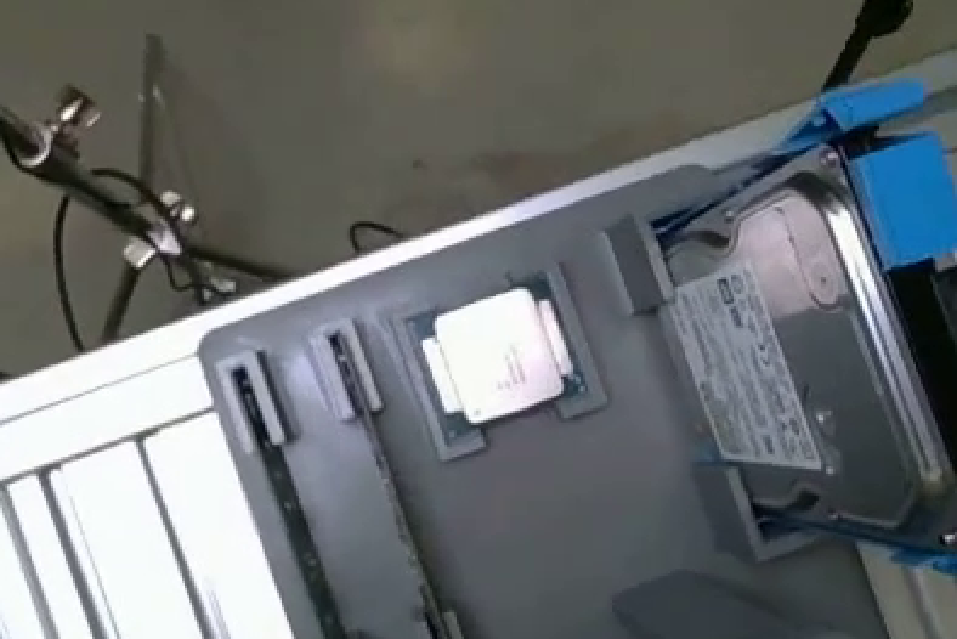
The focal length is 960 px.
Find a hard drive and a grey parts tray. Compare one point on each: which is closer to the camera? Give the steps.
Hard drive: pixel (780, 319), depth ≈ 25.5 cm
Grey parts tray: pixel (542, 511), depth ≈ 35.7 cm
Depths: 25.5 < 35.7
Answer: hard drive
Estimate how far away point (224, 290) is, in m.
0.928
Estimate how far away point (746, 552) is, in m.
0.329
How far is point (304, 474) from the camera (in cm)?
35.7
